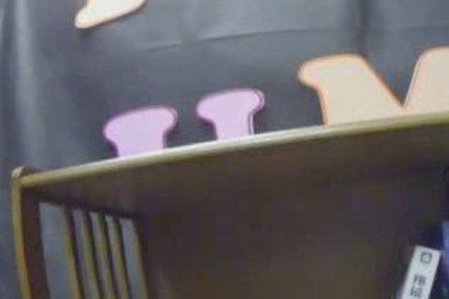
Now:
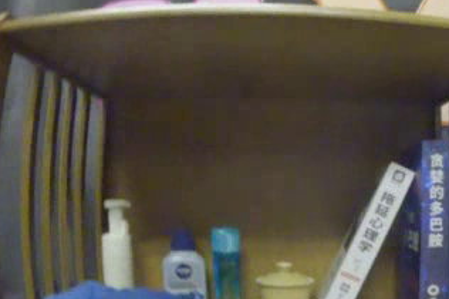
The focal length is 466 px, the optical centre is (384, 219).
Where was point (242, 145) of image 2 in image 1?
[274, 239]
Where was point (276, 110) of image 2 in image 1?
[298, 200]
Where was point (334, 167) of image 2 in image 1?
[363, 248]
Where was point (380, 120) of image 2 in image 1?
[398, 197]
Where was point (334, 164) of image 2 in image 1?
[362, 245]
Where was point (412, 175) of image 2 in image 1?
[438, 255]
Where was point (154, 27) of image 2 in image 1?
[164, 168]
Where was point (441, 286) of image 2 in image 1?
out of view
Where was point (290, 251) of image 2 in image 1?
out of view
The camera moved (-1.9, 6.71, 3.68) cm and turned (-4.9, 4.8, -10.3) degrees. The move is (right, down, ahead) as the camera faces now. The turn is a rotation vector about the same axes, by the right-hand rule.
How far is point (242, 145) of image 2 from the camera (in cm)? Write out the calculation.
Same point in image 1: (274, 239)
Lens distortion: too large to triangulate
Estimated depth ≈ 69.7 cm
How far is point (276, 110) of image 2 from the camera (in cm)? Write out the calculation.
Same point in image 1: (298, 200)
Lens distortion: too large to triangulate
Estimated depth ≈ 70.6 cm
